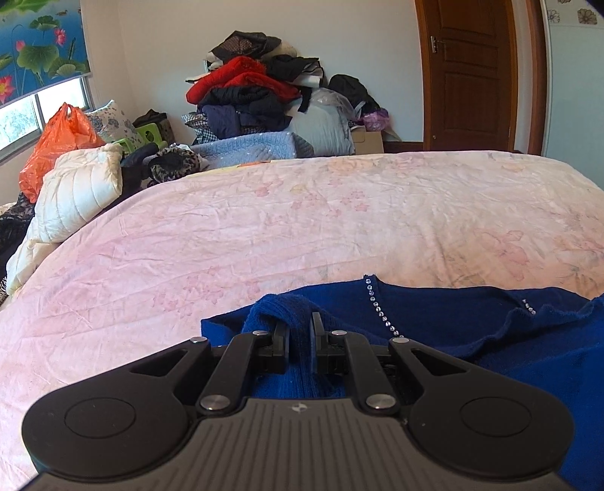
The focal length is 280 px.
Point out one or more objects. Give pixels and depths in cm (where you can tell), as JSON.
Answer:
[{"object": "white quilted pillow", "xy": [79, 192], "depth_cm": 53.2}, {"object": "pink floral bedspread", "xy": [302, 218], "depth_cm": 42.0}, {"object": "brown wooden door", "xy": [467, 72], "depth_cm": 163.2}, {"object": "orange plastic bag", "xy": [56, 143]}]

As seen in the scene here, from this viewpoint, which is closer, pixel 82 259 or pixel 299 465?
pixel 299 465

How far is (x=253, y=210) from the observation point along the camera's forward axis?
45.9cm

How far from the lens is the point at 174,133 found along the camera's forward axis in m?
2.362

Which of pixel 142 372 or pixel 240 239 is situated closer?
pixel 142 372

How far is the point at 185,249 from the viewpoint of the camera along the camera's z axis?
395 millimetres

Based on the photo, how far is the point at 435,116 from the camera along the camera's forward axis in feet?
6.305

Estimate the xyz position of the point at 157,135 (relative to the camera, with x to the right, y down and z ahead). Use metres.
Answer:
(-1.208, -0.969, 2.036)

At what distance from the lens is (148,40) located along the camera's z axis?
1802mm

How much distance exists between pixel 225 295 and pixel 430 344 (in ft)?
0.726

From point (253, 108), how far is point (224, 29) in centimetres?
110.8

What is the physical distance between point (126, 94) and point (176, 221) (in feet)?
8.566

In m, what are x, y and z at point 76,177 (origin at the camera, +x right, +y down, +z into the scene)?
(-0.581, -0.190, 0.549)

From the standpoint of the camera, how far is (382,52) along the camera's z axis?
1.724 meters

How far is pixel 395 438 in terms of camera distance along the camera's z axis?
0.152 ft

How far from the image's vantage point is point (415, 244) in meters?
0.337

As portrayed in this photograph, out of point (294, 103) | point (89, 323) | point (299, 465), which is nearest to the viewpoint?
point (299, 465)

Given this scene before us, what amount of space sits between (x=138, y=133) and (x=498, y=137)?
3.084 metres
